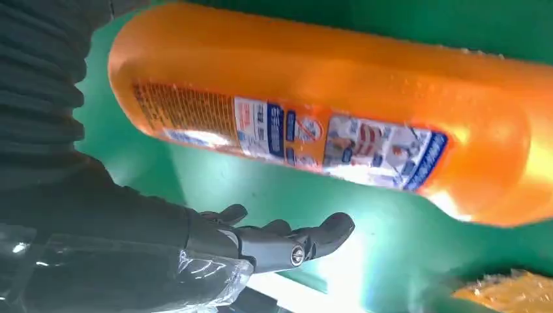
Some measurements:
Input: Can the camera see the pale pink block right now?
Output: No.
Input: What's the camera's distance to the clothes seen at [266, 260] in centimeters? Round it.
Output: Not in view.
Input: Find the orange bottle. Give the pixel, then the depth in centimeters.
Output: [313, 98], 13 centimetres
